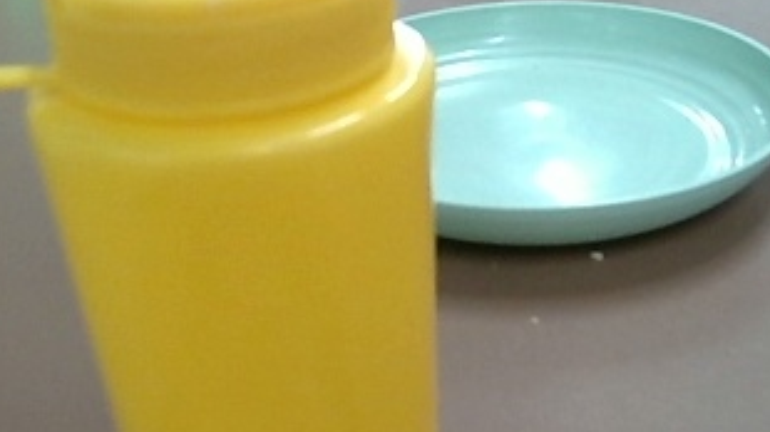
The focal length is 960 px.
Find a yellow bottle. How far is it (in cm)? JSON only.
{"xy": [229, 115], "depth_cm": 9.7}
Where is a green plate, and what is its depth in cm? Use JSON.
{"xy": [594, 122], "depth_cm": 38.9}
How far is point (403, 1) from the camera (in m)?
0.551
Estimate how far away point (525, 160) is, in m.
0.368
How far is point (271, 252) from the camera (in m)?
0.102
